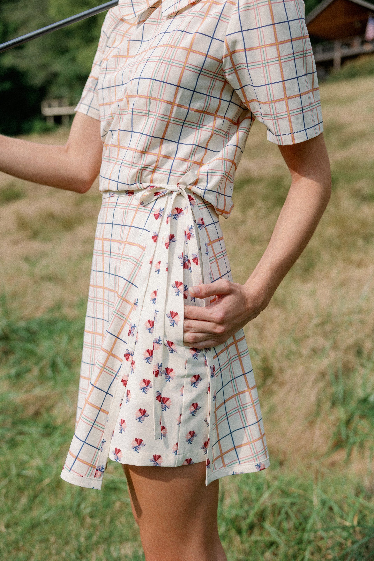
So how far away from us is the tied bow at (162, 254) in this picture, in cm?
Approximately 145.1 cm.

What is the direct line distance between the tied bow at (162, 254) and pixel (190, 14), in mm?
Just about 454 mm.

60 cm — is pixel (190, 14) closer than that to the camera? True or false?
False

